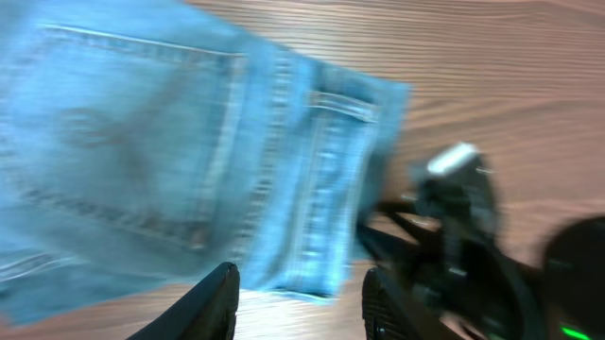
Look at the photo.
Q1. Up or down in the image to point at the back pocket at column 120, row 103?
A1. Up.

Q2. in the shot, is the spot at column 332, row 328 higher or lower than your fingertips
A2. Lower.

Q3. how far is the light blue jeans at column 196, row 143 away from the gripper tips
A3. 6.8 inches.

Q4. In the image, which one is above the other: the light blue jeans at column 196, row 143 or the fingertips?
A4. The light blue jeans at column 196, row 143.

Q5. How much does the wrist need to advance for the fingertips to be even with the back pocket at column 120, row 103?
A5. 6.1 inches.

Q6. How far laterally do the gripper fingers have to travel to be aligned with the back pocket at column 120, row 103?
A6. Left: 5.3 inches.

